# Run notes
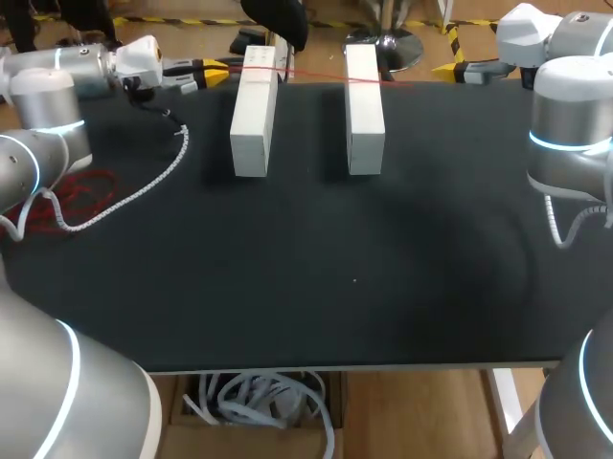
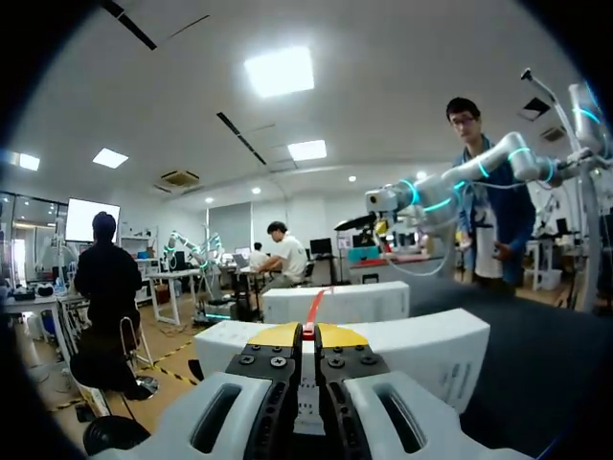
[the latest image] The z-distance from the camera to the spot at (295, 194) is 5.39 m.
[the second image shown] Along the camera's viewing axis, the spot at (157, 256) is 3.66 m out.
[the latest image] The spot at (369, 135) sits 2.84 m from the camera.
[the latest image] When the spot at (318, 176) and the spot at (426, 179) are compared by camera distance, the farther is the spot at (318, 176).
